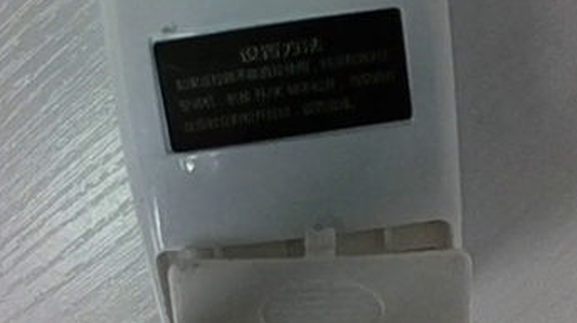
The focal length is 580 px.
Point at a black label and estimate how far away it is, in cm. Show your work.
Position in the image: (275, 81)
Edge pixels: (162, 98), (406, 62)
Size in pixels = √((406 − 162)² + (98 − 62)²) = 247 px
Actual size ≈ 3.7 cm
Distance = focal length × actual size ÷ size in pixels = 580 × 3.7 ÷ 247 = 8.7 cm
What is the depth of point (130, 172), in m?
0.105
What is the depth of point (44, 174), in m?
0.104
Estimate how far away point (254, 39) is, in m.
0.084
